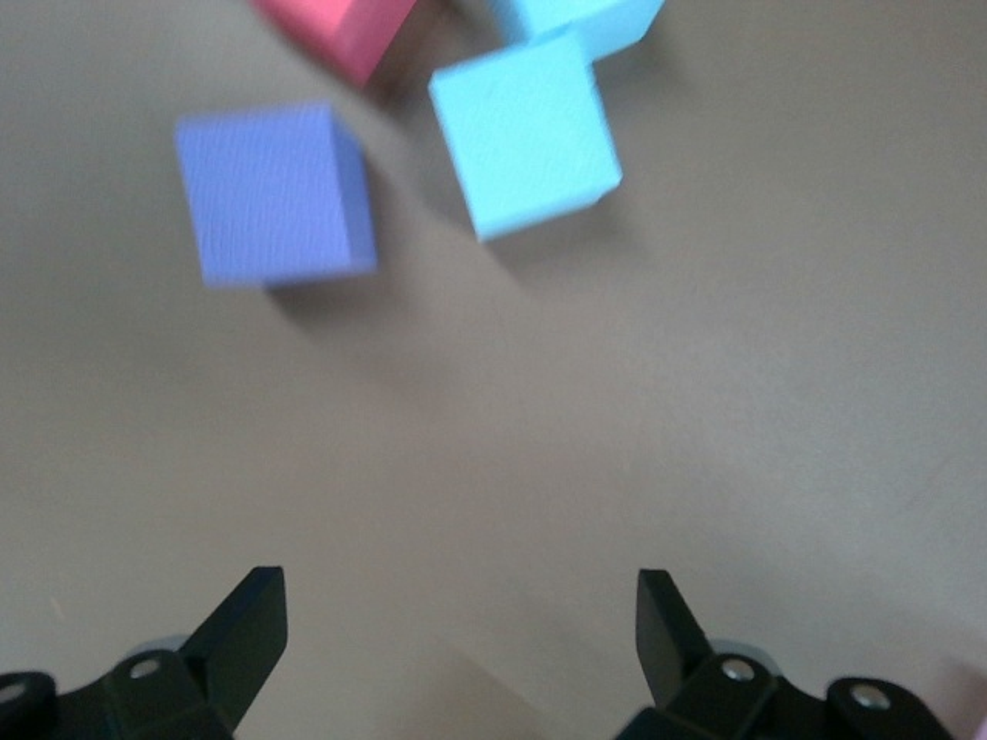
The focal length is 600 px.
Going to the purple block at pixel 275,178 and then back again, does the gripper move leftward first, in the camera's view?
a. yes b. no
Answer:
a
Imagine looking back at the camera from the far side of the scene. Would the purple block at pixel 275,178 be on your left or right compared to the light blue block at pixel 518,108?
a. right b. left
Answer:
a
Starting your eye at the pink block at pixel 350,34 in the image and moving it to the light blue block at pixel 518,108, does your gaze move left or right?
a. left b. right
Answer:
b
